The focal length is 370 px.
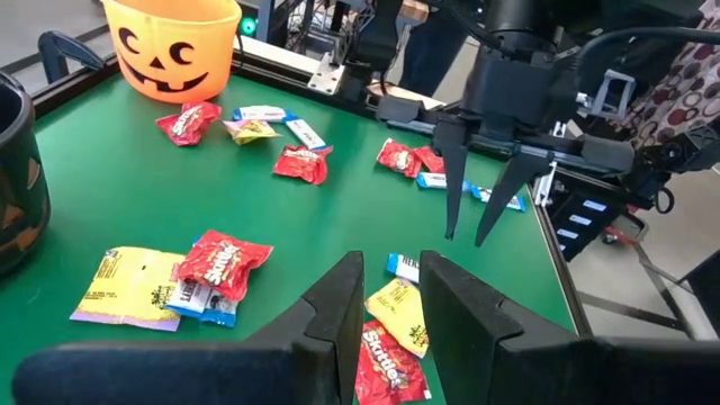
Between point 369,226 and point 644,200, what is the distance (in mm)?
626

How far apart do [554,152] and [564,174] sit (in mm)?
515

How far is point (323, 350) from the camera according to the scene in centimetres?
5.0

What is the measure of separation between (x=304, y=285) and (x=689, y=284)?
8.563 feet

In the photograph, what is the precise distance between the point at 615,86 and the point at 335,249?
277.4 cm

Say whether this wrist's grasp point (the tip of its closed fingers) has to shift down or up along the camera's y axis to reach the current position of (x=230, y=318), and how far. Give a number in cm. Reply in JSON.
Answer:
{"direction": "down", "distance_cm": 8.5}

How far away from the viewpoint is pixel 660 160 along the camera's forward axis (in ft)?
2.249

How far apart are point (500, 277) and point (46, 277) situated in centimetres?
48.9

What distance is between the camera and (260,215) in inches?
17.36

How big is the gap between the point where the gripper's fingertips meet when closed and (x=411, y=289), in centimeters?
31.9

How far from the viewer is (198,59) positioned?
0.500 meters

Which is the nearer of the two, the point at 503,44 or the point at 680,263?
the point at 503,44

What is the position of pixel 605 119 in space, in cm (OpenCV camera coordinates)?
(206.5, -73.1, 306.4)

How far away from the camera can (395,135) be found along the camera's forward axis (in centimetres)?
66.9

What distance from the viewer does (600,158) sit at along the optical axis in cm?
25.3

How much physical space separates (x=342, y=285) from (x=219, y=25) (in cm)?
52.1

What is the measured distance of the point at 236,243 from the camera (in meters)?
0.388

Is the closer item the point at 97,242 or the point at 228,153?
the point at 97,242

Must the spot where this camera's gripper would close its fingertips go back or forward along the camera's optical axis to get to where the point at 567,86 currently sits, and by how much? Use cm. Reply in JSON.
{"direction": "forward", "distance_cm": 12.0}

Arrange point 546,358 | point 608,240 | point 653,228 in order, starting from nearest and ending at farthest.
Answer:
point 546,358
point 608,240
point 653,228

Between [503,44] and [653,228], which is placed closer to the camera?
[503,44]

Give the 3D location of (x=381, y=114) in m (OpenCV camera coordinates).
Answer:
(0.015, -0.073, 0.289)

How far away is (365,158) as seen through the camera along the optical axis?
59.0cm

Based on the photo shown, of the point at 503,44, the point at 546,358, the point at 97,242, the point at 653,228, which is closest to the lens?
the point at 546,358

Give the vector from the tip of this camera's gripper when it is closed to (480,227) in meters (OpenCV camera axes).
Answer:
(0.083, -0.002, 0.178)

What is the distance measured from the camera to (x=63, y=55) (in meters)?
0.531

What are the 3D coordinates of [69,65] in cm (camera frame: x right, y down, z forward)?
(-46.4, -22.2, 57.1)
